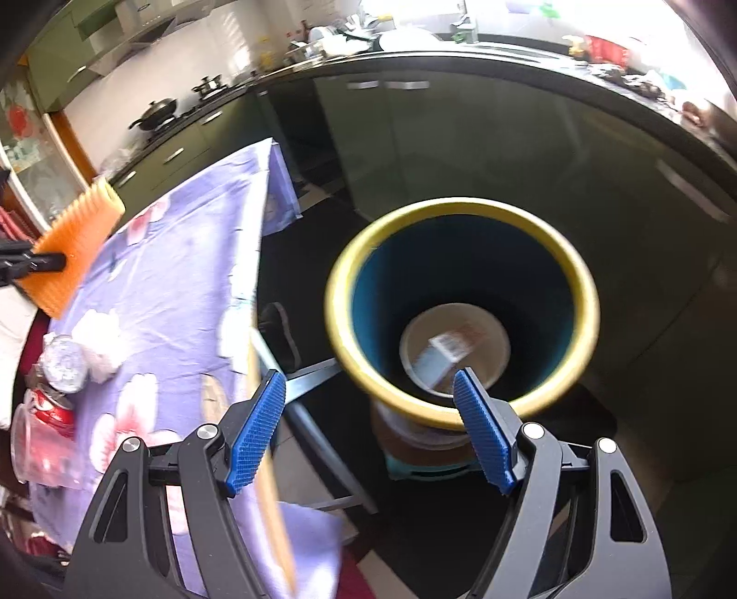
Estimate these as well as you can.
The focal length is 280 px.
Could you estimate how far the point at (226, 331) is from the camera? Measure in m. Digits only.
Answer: 0.179
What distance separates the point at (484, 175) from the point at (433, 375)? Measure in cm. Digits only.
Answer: 46.2
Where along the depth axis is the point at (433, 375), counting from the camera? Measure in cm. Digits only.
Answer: 31.2
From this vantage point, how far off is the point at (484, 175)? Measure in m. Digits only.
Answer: 0.534
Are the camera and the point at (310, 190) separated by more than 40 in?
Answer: yes
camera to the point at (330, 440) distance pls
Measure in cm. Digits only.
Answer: 79.1
